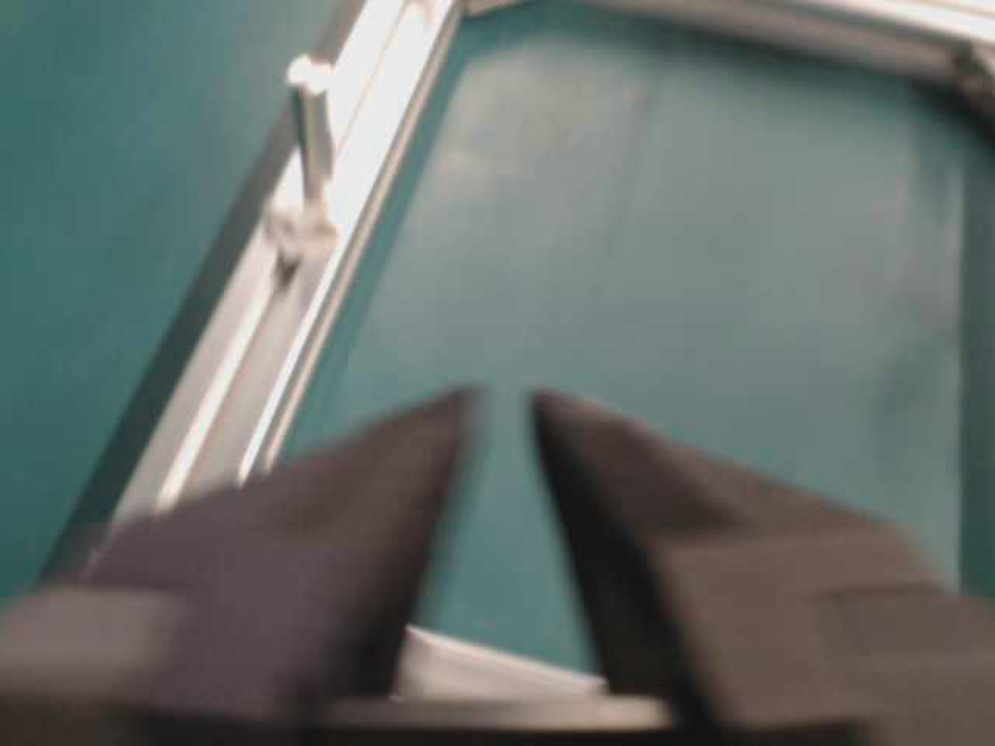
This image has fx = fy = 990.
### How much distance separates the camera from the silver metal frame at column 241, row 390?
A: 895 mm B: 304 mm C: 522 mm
B: 304 mm

